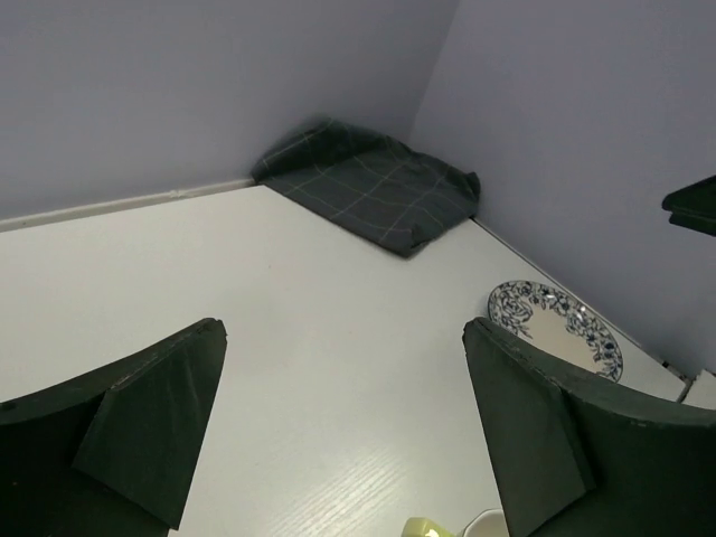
**Nearer to camera: pixel (228, 500), or pixel (625, 69)?**
Closer: pixel (228, 500)

**How far is pixel (323, 256) from me, looking through this camera?**
Its depth is about 67.1 centimeters.

**Please give distance of pixel (323, 256) from pixel (228, 500).**
About 37.0 centimeters, straight-line.

**What is the depth value of pixel (37, 72)?**
Somewhere near 49.8 centimeters.

